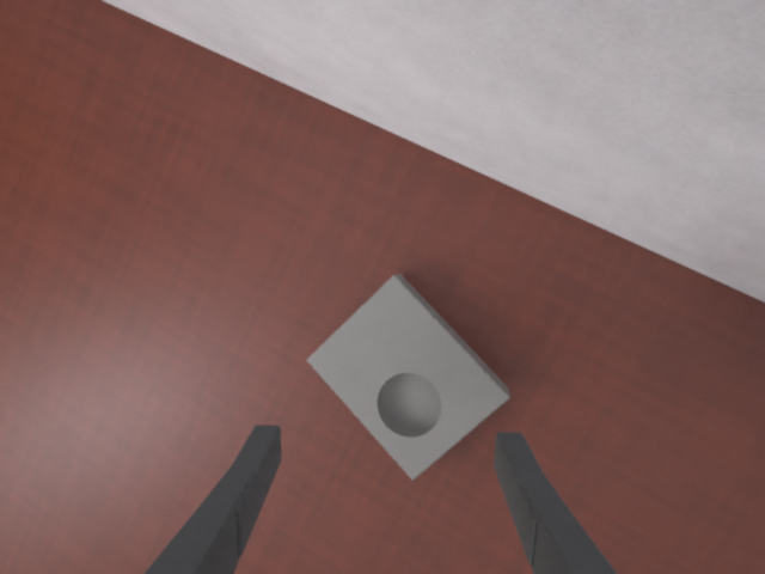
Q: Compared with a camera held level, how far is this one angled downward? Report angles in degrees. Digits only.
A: 78
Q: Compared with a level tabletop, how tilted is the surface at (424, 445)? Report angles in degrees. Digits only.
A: 0
